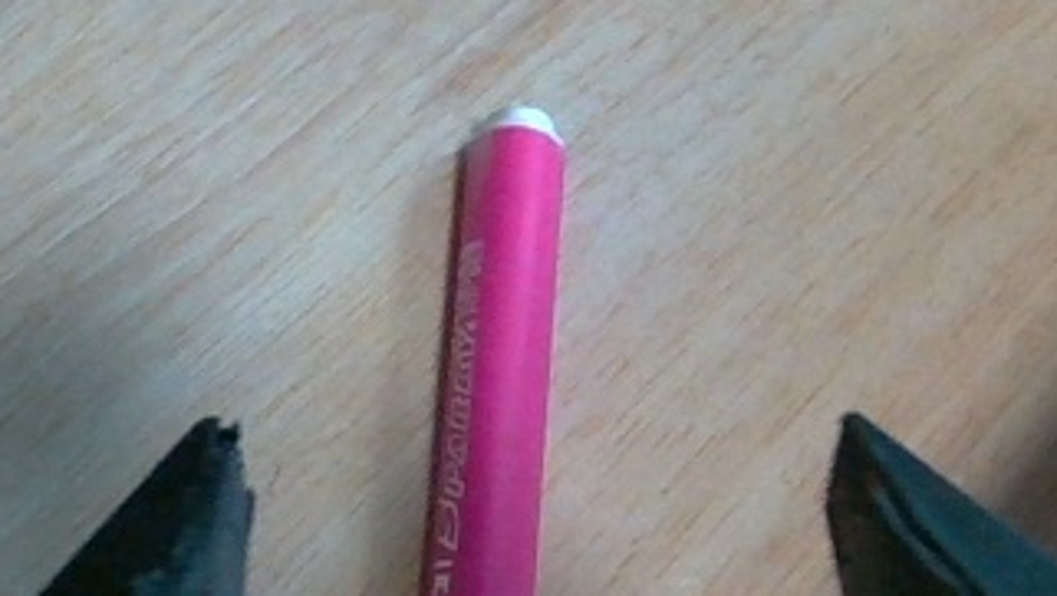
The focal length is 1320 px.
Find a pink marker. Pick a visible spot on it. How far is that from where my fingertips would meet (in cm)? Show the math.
Where the fingertips would meet: pixel (506, 492), depth ≈ 10.2 cm
Pink marker: pixel (492, 462), depth ≈ 19.6 cm
Ahead = object depth - fingertip depth = 19.6 - 10.2 = 9.4 cm
Right of the fingertips ≈ 0.6 cm
Down from the fingertips ≈ 1.5 cm
Distance = √(ahead² + right² + down²) = √(9.4² + 0.6² + 1.5²) = 9.5 cm
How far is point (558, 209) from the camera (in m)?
0.215
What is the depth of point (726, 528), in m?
0.203
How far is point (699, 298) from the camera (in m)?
0.218
